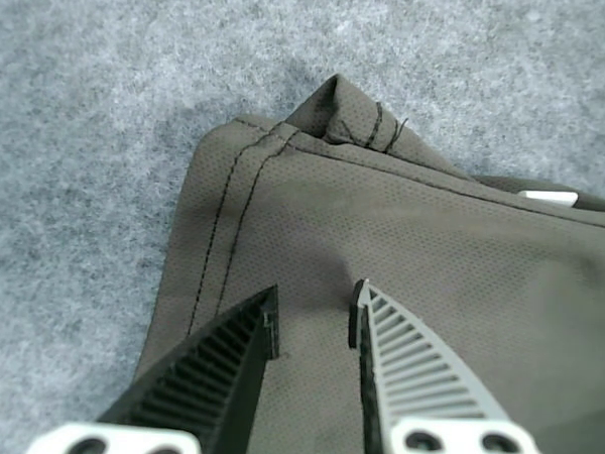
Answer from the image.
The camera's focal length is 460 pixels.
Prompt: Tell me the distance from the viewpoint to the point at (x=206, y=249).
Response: The camera is separated from the point at (x=206, y=249) by 14 centimetres.

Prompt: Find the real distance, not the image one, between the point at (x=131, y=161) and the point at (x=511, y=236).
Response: In the real scene, the point at (x=131, y=161) and the point at (x=511, y=236) are separated by 12 centimetres, point to point.

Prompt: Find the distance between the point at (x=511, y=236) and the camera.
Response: The z-distance from the camera to the point at (x=511, y=236) is 15 centimetres.

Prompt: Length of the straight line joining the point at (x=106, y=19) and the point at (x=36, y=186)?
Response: The point at (x=106, y=19) and the point at (x=36, y=186) sit about 5 centimetres from each other.

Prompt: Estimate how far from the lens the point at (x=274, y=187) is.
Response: From where the picture was taken, the point at (x=274, y=187) is about 13 centimetres away.

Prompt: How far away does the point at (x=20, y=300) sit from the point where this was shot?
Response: The point at (x=20, y=300) appears at a camera distance of 13 centimetres.

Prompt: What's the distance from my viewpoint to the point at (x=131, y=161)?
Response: The camera sees the point at (x=131, y=161) at a depth of 14 centimetres.

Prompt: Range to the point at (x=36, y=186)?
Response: The depth of the point at (x=36, y=186) is 13 centimetres.

